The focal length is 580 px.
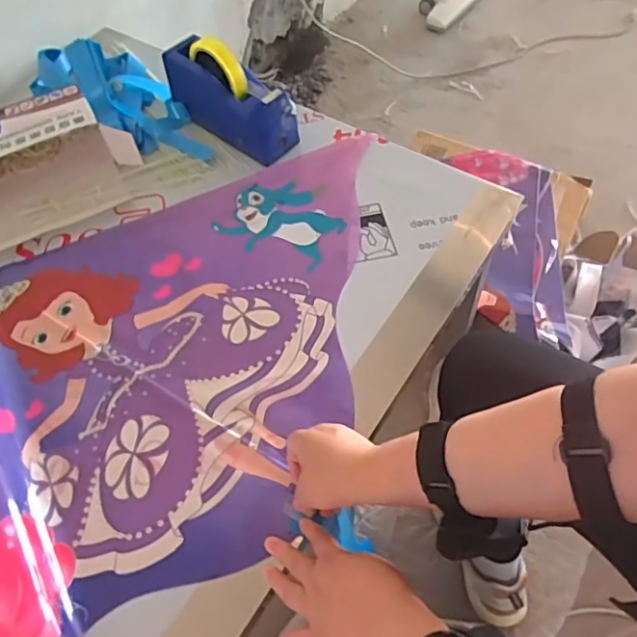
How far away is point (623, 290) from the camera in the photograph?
44.94 inches

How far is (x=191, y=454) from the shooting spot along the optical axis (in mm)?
604

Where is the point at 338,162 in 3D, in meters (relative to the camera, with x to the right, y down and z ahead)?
(0.028, -0.219, 0.807)

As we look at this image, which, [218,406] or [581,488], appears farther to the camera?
[218,406]

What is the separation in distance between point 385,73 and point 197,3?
547mm

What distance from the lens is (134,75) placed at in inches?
34.90

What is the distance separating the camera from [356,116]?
1463 mm

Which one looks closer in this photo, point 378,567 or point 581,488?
point 581,488

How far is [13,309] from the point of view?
0.704m

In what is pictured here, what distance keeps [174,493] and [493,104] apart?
1209mm

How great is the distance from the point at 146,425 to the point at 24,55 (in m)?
0.695

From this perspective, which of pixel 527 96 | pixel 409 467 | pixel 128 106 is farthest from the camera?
pixel 527 96

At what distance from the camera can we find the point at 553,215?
3.702 feet

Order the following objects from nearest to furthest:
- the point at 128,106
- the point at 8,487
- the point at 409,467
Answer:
1. the point at 409,467
2. the point at 8,487
3. the point at 128,106

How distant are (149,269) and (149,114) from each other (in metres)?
0.297

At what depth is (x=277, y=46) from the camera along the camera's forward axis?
165.4cm

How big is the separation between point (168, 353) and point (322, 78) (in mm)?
1125

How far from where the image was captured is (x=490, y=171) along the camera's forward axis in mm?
1192

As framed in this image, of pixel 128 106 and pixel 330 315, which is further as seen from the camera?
pixel 128 106

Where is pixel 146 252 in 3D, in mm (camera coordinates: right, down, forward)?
(-219, -85, 742)

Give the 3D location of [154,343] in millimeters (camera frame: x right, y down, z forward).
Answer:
(-190, 29, 676)

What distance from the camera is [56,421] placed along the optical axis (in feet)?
2.068

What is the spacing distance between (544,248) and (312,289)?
23.01 inches
